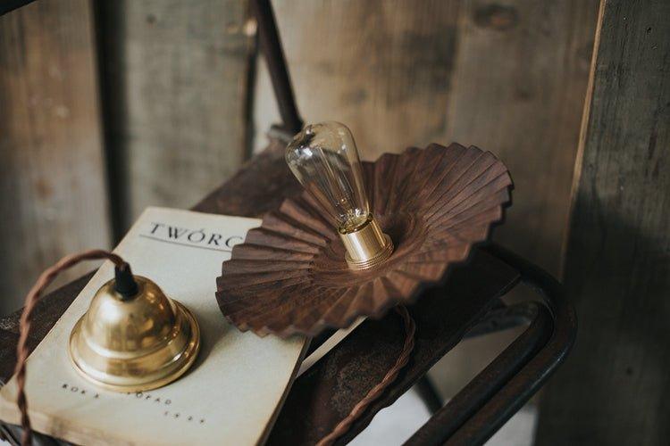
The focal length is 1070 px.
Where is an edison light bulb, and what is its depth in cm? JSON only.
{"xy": [339, 188], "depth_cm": 92.1}
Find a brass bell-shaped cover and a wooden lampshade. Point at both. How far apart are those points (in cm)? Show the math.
Brass bell-shaped cover: pixel (134, 339), depth ≈ 81.6 cm
Wooden lampshade: pixel (313, 248), depth ≈ 93.8 cm
Difference across the image ≈ 15.0 cm
Depth difference = 93.8 - 81.6 = 12.2 cm
Distance = √(difference across the image² + depth difference²) = √(15.0² + 12.2²) = 19.3 cm
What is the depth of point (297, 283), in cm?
88.1
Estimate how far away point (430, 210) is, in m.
0.888
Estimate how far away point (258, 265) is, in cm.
92.3
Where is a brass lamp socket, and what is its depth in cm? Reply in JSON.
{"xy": [366, 245], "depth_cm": 87.5}
